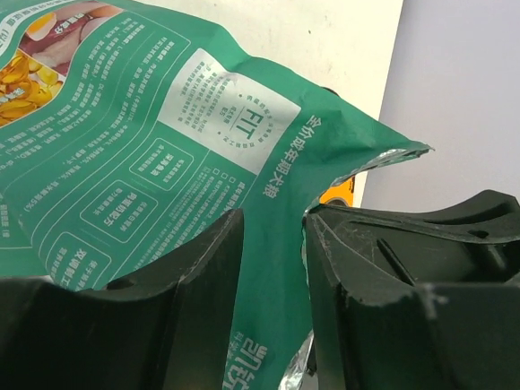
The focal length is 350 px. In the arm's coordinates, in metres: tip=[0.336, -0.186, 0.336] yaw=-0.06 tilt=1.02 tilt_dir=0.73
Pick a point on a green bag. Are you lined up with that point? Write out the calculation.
Green bag: at (144, 127)
Going straight down, the gripper lands at: (43, 144)
Error right in the image ≈ -0.007 m, ignoring height (the point only appears right of the landing spot because of the viewpoint)
Error up in the image ≈ 0.033 m
Image right, in the arm's axes = (cos(yaw), sin(yaw)) = (cos(-0.06), sin(-0.06)) = (0.998, -0.060)
Image up, in the arm's axes = (-sin(yaw), cos(yaw)) = (0.060, 0.998)
Move = error right × image right + error up × image up = -0.007 × (0.998, -0.060) + 0.033 × (0.060, 0.998) = (-0.005, 0.033) m
Goal = tip + move = (0.336, -0.186) + (-0.005, 0.033) = (0.331, -0.153) m
Length of the move = √((-0.005)² + 0.033²) = 0.033 m
Lined up (within 0.02 m)? 0.033 ≥ 0.02, so no
